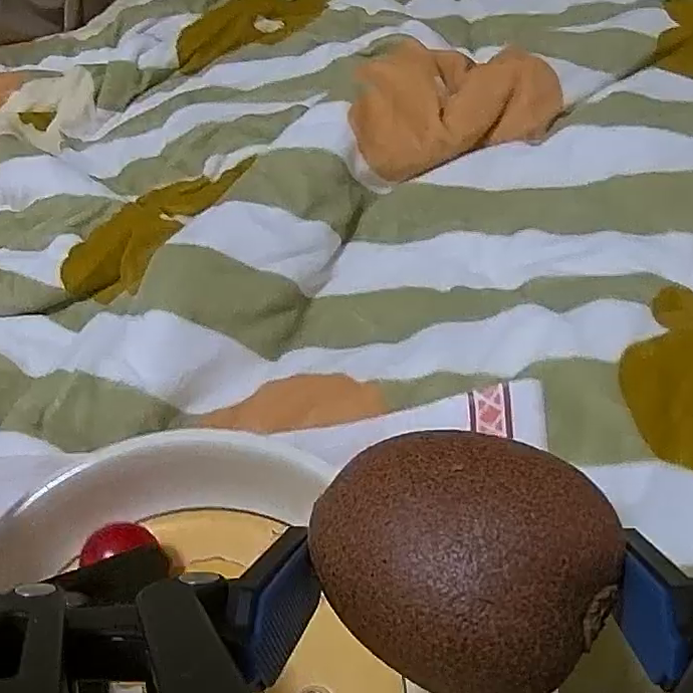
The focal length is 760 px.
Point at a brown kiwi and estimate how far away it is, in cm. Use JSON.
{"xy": [466, 555], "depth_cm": 11.1}
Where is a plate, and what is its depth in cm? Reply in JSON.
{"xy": [215, 497], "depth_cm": 26.8}
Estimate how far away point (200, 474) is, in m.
0.27
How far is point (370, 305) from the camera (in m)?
0.61
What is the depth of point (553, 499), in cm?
11.9
